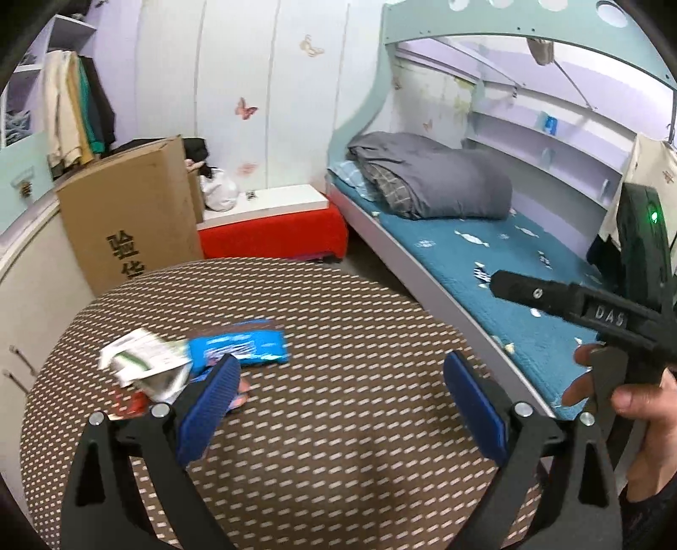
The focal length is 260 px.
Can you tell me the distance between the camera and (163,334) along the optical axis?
0.24 meters

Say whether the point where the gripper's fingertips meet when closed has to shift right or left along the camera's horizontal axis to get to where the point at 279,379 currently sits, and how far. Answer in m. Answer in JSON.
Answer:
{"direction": "left", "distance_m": 0.053}

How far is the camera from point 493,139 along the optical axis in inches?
58.00

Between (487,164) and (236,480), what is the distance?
1.62 m

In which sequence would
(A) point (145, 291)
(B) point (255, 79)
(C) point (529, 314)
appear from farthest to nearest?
(B) point (255, 79) > (C) point (529, 314) > (A) point (145, 291)

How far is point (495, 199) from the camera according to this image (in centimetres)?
122.0

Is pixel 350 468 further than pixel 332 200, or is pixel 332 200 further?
pixel 332 200

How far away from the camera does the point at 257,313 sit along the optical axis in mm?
275

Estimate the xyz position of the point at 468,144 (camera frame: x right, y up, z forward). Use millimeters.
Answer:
(1043, 1125, 1713)

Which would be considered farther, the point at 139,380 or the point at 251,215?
the point at 251,215

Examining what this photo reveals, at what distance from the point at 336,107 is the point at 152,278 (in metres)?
1.46

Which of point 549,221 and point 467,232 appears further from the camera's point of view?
point 549,221

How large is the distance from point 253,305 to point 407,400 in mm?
193

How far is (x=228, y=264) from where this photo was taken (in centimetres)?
33.9

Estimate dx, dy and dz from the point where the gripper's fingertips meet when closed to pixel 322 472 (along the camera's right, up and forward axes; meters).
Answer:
(-0.013, -0.107, 0.024)

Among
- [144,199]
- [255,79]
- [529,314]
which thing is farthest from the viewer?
[255,79]

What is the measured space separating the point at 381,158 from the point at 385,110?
51.8 centimetres

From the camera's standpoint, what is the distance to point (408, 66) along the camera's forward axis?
1216mm

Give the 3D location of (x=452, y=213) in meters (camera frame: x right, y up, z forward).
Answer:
(0.568, 0.348, 1.189)

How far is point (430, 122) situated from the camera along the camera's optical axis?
1541 millimetres

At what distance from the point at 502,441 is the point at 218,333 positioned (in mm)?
241

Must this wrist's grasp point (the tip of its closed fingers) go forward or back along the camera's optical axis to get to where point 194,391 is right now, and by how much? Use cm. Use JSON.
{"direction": "back", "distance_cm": 5.5}

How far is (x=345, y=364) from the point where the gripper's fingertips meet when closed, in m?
0.11

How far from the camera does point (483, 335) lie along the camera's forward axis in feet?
2.22

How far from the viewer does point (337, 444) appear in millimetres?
173

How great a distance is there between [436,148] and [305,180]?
836 mm

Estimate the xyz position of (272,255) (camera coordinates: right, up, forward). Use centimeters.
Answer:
(-36.0, 14.0, 134.4)
